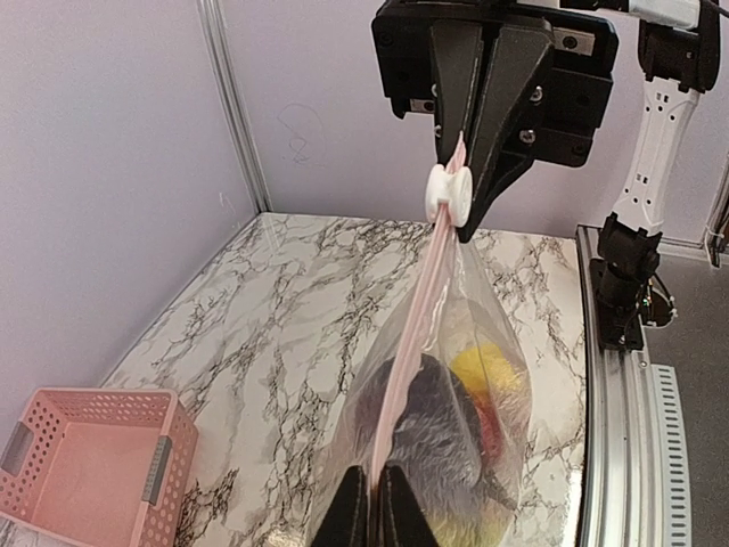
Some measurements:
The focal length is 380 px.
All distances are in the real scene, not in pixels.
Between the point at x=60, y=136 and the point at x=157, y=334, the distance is 14.9 in.
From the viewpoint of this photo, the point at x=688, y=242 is 23.0 in away.
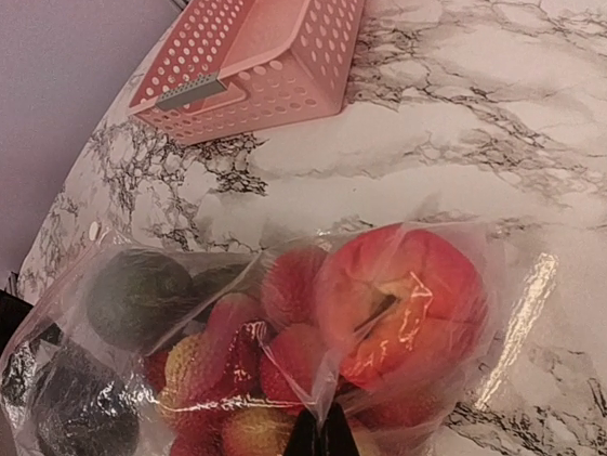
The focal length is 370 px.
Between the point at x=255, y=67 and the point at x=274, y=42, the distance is 7.1 in.
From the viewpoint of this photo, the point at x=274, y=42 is 15.4 in away.
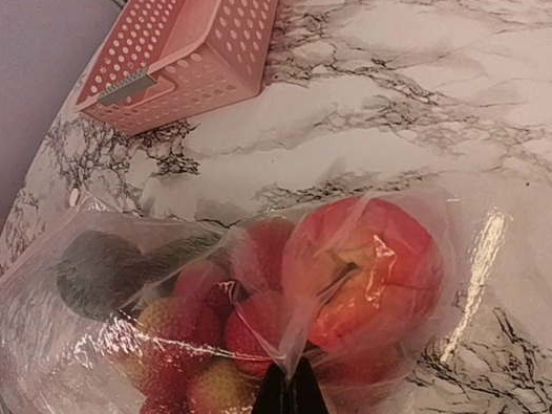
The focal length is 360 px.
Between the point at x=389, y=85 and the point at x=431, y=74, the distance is 1.3 in.
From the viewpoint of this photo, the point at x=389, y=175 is 8.5 in away.
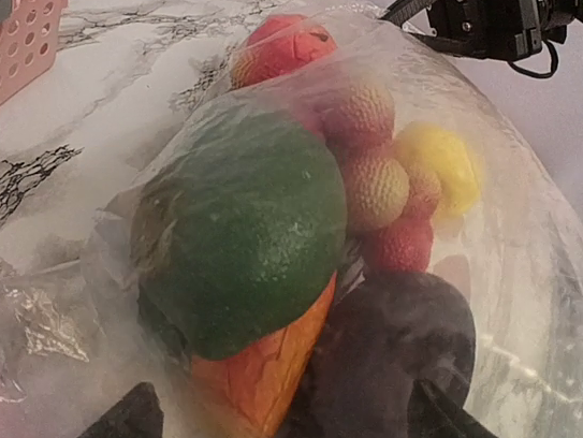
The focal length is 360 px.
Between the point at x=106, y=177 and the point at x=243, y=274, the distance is 4.8 in.
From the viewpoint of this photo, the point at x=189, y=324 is 4.3 in away.
